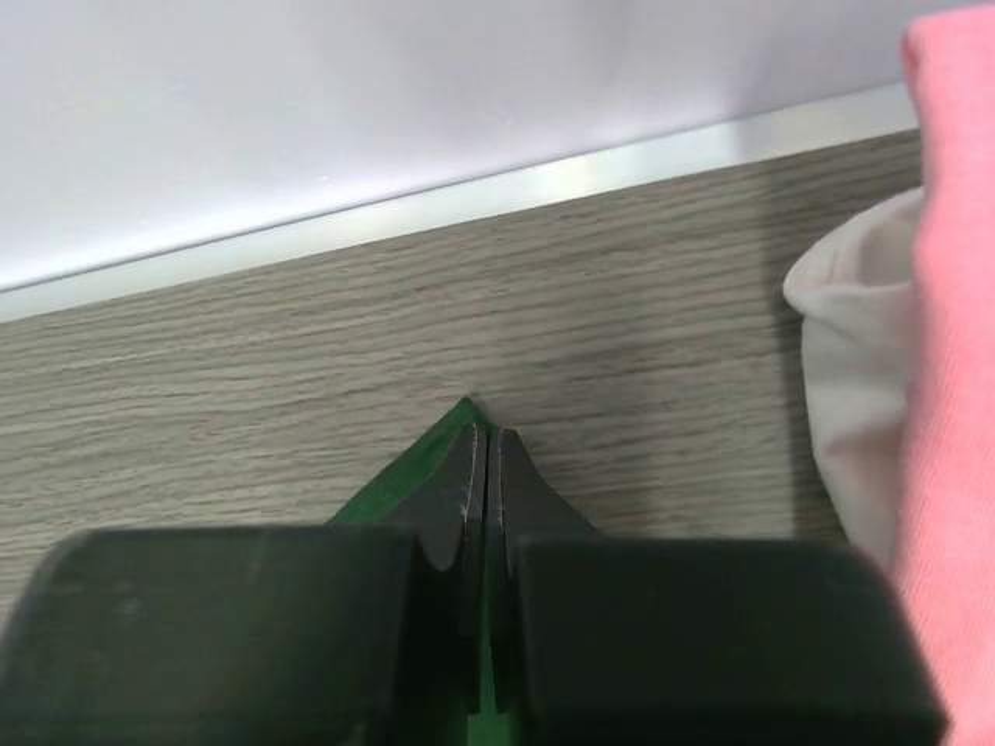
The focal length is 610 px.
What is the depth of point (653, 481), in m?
0.14
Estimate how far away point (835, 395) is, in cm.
12.5
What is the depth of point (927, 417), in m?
0.09
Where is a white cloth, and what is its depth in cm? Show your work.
Location: (851, 280)
Edge pixels: (843, 526), (853, 218)
Size in the image = √((853 − 843)² + (526 − 218)²) = 308 px
Actual size ≈ 6.4 cm
Distance = focal length × actual size / size in the image = 610 × 6.4 / 308 = 12.7 cm
